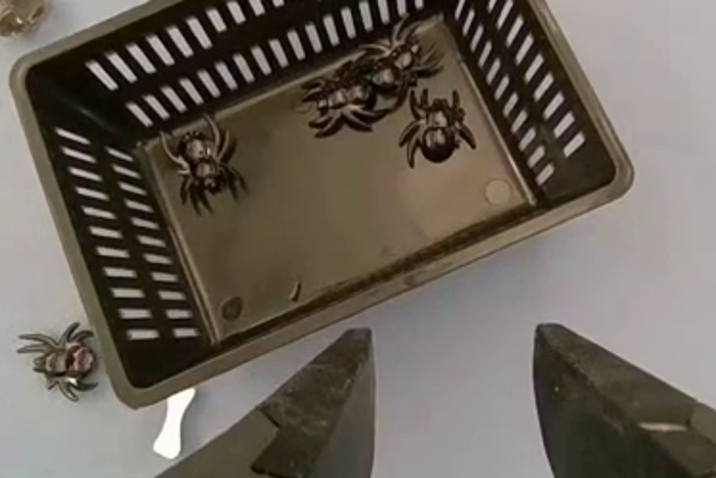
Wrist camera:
In a NumPy image array indexed as img[row, col] with row 0 at the top, is the row index of the spider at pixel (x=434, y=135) larger than that of the greyish trinket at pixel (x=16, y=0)?
yes

If the greyish trinket should be pushed toward the spider, do the fingers go on its right or left side in the camera image?
left

To tow the spider farther from the greyish trinket, which way should the robot drag it, left or right?
right

